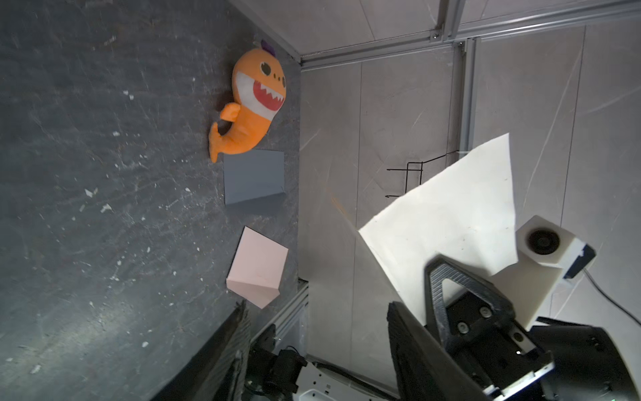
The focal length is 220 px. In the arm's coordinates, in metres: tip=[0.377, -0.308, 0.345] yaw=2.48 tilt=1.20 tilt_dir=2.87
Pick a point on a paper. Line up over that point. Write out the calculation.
Paper: at (452, 218)
Going straight down, the gripper lands at: (15, 232)
Error right in the image: about 0.084 m
Error up in the image: about 0.029 m
Image right, in the arm's axes = (cos(yaw), sin(yaw)) = (cos(2.48), sin(2.48)) = (-0.789, 0.614)
Image up, in the arm's axes = (-sin(yaw), cos(yaw)) = (-0.614, -0.789)
Move = error right * image right + error up * image up = 0.084 * (-0.789, 0.614) + 0.029 * (-0.614, -0.789) = (-0.084, 0.029) m
Goal = tip + move = (0.377, -0.308) + (-0.084, 0.029) = (0.293, -0.279) m
Length of the move = sqrt((-0.084)^2 + 0.029^2) = 0.089 m
Lined up before the move (within 0.02 m)? 0.089 >= 0.02, so no
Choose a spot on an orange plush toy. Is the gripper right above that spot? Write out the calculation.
Orange plush toy: at (257, 77)
Going straight down, the gripper lands at: (15, 232)
Error right in the image: about 0.276 m
Error up in the image: about 0.216 m
Image right, in the arm's axes = (cos(yaw), sin(yaw)) = (cos(2.48), sin(2.48)) = (-0.789, 0.614)
Image up, in the arm's axes = (-sin(yaw), cos(yaw)) = (-0.614, -0.789)
Move = error right * image right + error up * image up = 0.276 * (-0.789, 0.614) + 0.216 * (-0.614, -0.789) = (-0.350, -0.001) m
Goal = tip + move = (0.377, -0.308) + (-0.350, -0.001) = (0.027, -0.309) m
Length of the move = sqrt((-0.350)^2 + (-0.001)^2) = 0.350 m
Lined up (within 0.02 m)? 0.350 >= 0.02, so no
